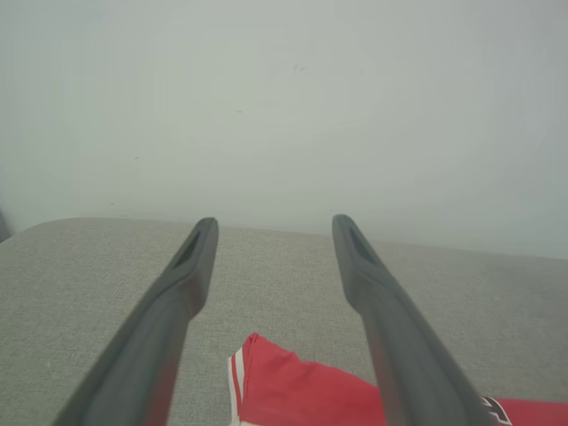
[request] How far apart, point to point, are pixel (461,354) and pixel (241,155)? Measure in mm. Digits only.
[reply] 492
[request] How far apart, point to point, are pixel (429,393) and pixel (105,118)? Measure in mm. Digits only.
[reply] 693
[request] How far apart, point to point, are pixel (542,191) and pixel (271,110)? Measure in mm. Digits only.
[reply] 641
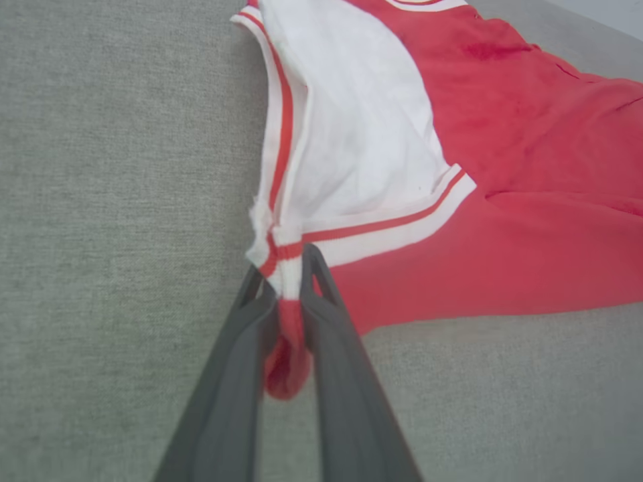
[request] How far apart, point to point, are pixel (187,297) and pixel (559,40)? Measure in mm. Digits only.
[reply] 432
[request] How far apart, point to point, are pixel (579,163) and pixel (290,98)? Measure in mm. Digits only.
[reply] 257
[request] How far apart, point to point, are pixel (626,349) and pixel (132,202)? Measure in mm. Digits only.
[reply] 337
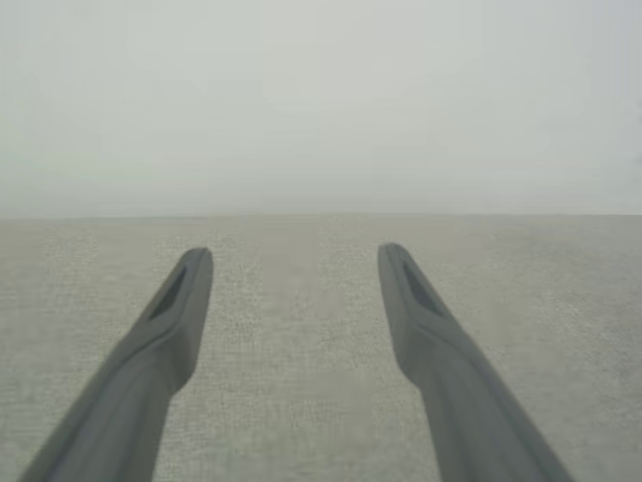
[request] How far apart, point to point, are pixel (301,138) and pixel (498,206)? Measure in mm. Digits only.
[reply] 360
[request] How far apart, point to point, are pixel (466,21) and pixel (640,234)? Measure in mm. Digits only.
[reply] 334
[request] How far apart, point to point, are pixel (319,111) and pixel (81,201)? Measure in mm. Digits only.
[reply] 342
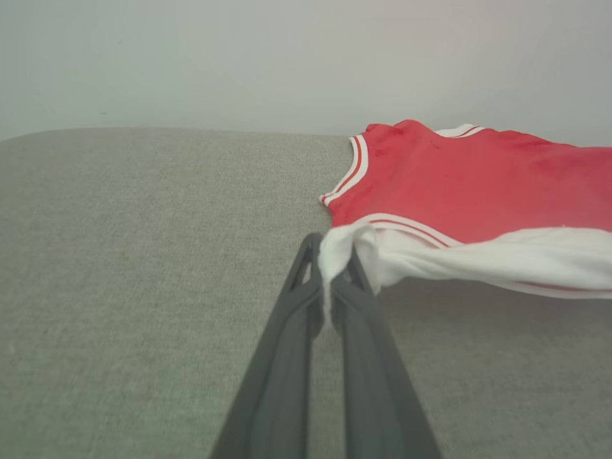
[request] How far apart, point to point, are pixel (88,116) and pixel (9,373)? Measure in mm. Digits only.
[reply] 519
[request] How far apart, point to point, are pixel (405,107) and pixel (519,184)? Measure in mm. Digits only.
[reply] 290
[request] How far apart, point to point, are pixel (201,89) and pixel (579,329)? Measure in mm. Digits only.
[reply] 550
